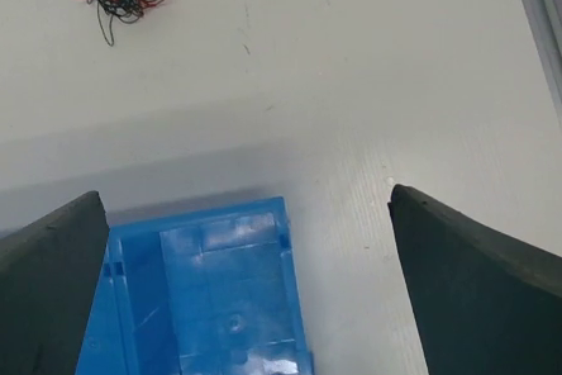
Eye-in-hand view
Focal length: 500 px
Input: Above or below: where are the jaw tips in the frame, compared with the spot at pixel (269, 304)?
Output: The jaw tips appear above the spot at pixel (269, 304) in the frame.
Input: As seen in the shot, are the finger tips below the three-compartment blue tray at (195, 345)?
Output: No.
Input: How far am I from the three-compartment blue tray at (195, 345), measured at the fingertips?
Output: The fingertips are 41 centimetres from the three-compartment blue tray.
